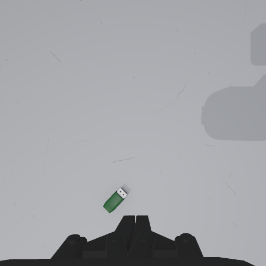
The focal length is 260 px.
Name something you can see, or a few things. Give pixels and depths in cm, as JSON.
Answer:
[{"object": "plug", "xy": [114, 200], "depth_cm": 38.6}]

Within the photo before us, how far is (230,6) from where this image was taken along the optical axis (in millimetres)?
366

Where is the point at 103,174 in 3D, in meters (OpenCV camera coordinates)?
(-0.044, 0.062, 0.401)

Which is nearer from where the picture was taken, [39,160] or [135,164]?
[135,164]

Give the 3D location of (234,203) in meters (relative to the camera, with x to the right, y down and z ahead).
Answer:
(0.142, 0.098, 0.358)

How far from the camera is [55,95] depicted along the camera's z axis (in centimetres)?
42.2

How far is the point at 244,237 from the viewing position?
354 millimetres

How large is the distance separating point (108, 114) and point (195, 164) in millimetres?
148

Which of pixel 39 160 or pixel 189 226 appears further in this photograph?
pixel 39 160

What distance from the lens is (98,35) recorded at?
40.9 cm

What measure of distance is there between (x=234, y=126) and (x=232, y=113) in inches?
0.72

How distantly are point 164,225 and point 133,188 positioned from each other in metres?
0.069

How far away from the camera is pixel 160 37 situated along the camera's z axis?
387mm

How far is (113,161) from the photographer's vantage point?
1.306ft

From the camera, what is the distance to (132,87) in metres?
0.395

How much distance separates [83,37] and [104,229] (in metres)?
0.290

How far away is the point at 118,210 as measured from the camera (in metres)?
0.395
